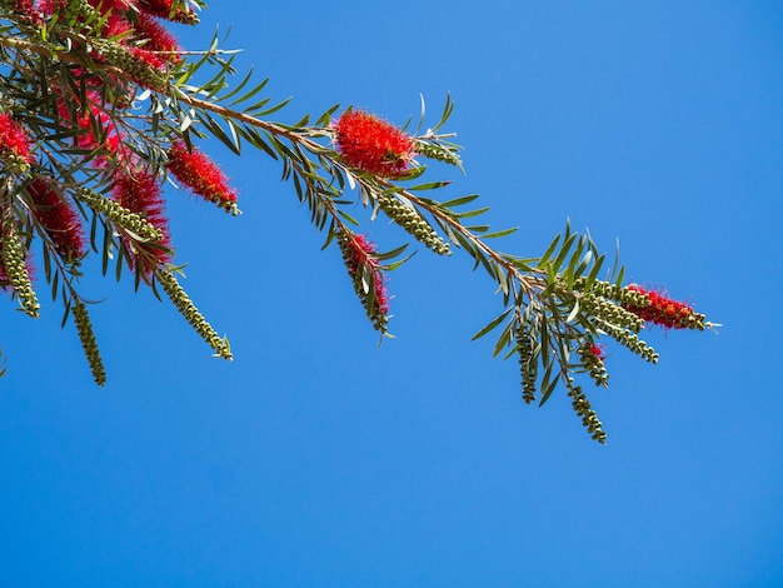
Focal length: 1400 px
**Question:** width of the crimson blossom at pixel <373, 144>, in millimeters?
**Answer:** 47 millimeters

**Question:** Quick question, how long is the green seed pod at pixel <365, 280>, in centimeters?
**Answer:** 9.7 centimeters

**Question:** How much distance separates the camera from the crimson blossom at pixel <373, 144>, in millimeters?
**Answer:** 1223 millimeters

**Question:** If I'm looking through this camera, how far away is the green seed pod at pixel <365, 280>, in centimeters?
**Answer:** 125.9 centimeters

